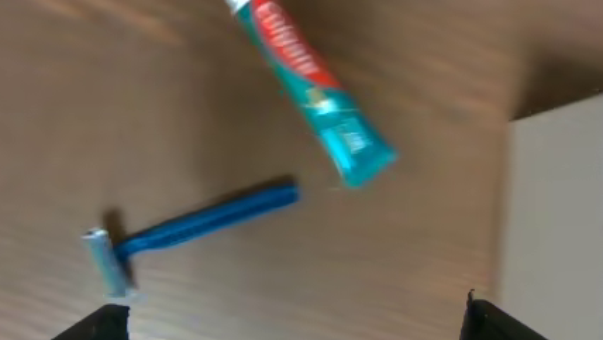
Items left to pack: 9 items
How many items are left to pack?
There are 9 items left to pack.

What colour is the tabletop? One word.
Brown

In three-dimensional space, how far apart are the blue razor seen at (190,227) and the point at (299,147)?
78 millimeters

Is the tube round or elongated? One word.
Elongated

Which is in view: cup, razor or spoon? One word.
Razor

